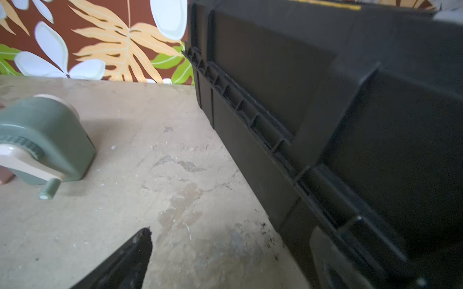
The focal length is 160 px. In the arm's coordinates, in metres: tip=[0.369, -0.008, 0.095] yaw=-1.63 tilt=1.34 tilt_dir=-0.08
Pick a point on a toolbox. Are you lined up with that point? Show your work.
Toolbox: at (326, 100)
Going straight down, the gripper lands at: (224, 278)
Offset right in the image ≈ 0.040 m
Offset up in the image ≈ 0.031 m
Image right, in the arm's axes = (cos(yaw), sin(yaw)) = (cos(-1.63), sin(-1.63)) = (-0.059, -0.998)
Image up, in the arm's axes = (-sin(yaw), cos(yaw)) = (0.998, -0.059)
Move = offset right · image right + offset up · image up = 0.040 · (-0.059, -0.998) + 0.031 · (0.998, -0.059) = (0.029, -0.042) m
New position = tip + move = (0.369, -0.008) + (0.029, -0.042) = (0.398, -0.050) m
Distance to move = √(0.029² + (-0.042)²) = 0.051 m
Lined up (within 0.02 m)? 0.051 ≥ 0.02, so no
